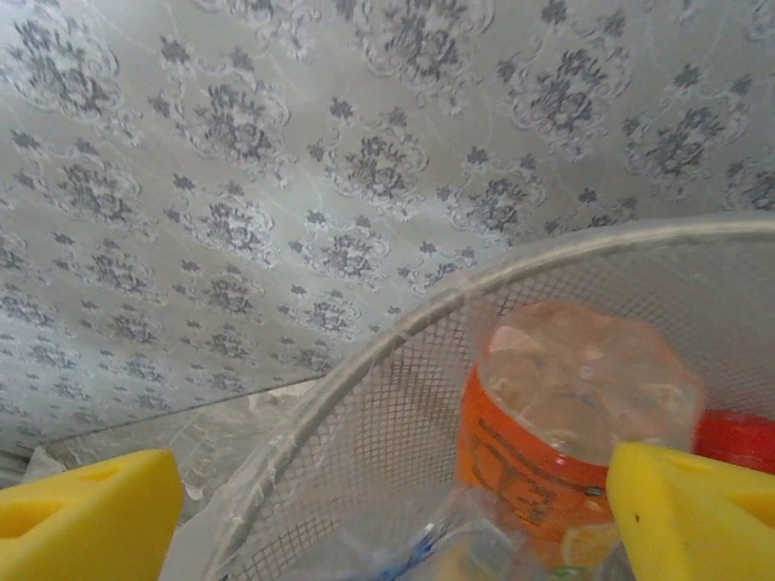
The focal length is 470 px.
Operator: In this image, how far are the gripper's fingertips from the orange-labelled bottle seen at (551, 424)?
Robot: approx. 44 millimeters
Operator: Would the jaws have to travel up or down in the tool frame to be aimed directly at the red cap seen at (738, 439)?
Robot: down
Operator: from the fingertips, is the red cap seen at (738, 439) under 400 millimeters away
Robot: yes
